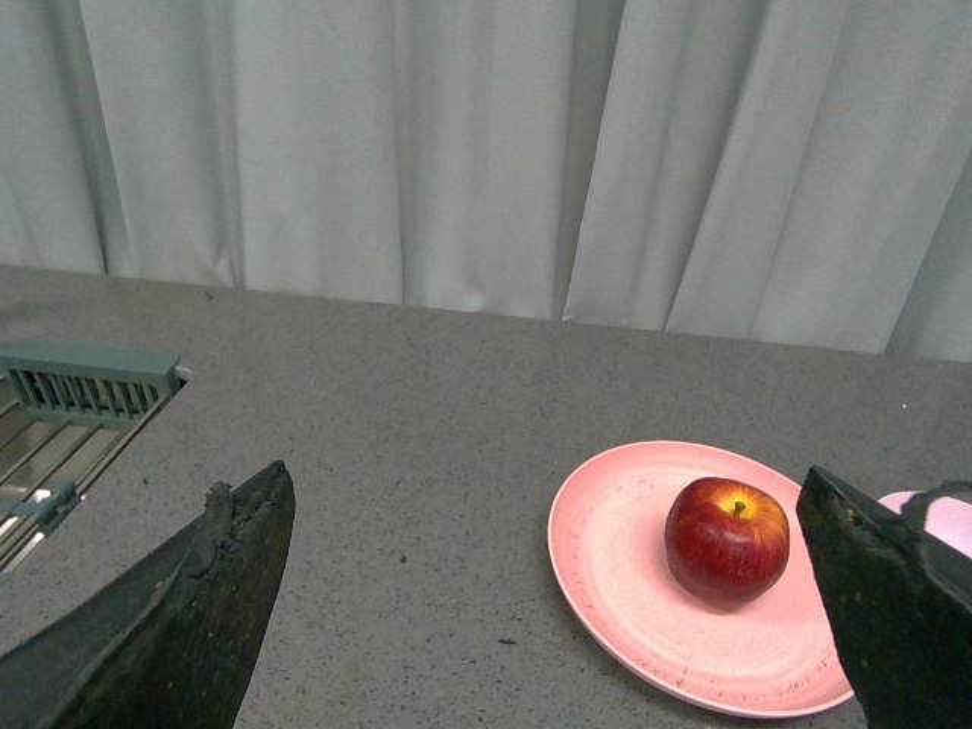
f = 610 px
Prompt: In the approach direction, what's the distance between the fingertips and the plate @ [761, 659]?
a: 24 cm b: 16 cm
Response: b

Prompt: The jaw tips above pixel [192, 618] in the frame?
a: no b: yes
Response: b

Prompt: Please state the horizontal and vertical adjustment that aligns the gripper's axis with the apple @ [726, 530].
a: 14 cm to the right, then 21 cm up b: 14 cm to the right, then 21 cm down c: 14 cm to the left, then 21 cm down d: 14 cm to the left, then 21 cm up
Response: b

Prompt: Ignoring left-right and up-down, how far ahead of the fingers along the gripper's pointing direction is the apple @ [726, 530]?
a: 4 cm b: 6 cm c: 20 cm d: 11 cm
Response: c

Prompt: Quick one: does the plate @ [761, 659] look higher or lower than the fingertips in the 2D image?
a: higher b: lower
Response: b

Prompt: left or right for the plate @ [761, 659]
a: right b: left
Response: a

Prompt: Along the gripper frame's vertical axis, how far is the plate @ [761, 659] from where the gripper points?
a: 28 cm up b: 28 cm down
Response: b

